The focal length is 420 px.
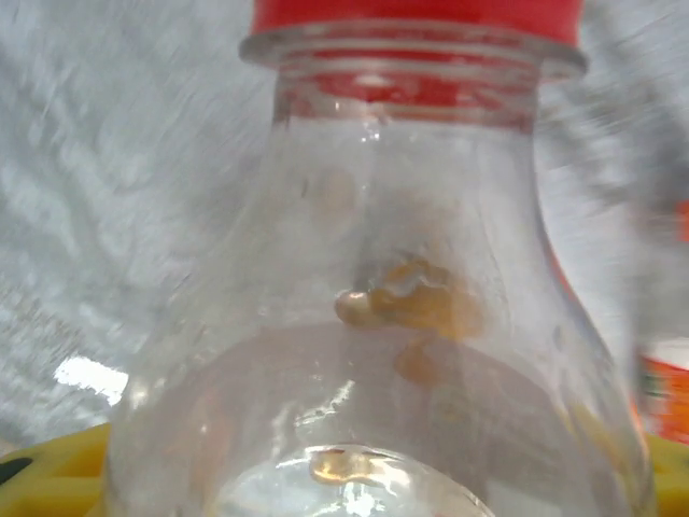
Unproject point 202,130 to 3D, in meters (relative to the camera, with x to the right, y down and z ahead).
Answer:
(-0.050, -0.044, 0.144)

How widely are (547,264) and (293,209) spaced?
11.4 centimetres

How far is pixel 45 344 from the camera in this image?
0.138m

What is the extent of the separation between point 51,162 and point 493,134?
16.1 cm

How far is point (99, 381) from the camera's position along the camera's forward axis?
0.471 ft

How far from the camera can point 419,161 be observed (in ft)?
0.547

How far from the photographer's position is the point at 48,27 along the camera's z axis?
0.426ft

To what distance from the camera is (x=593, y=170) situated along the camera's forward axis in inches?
7.38

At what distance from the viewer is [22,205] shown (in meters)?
0.133

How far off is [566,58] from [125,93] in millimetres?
173

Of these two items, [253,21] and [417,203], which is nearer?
[253,21]

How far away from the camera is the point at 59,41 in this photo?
0.131 meters

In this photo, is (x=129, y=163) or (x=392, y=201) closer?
(x=129, y=163)

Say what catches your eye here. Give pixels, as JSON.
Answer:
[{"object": "red cap", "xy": [420, 15]}]

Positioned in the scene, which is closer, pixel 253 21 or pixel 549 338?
pixel 253 21

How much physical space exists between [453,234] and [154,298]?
0.116 metres

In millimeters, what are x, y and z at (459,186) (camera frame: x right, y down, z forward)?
(44, -29, 172)

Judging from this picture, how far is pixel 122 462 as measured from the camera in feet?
0.211
